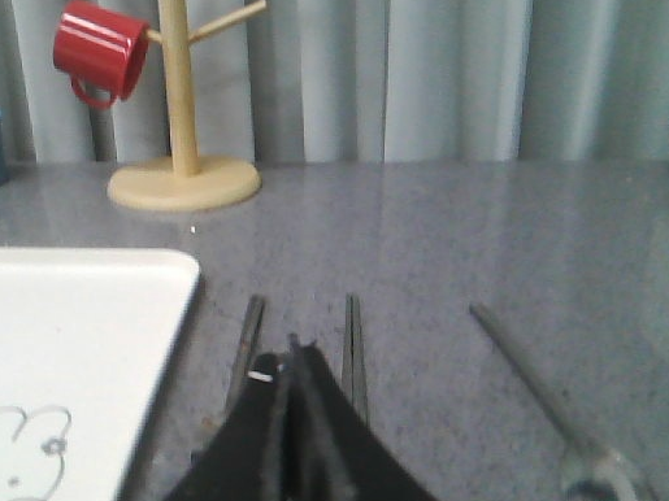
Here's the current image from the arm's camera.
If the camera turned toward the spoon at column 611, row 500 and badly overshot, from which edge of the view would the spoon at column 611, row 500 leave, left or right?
Left
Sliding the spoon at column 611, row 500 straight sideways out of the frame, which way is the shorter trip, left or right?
Right
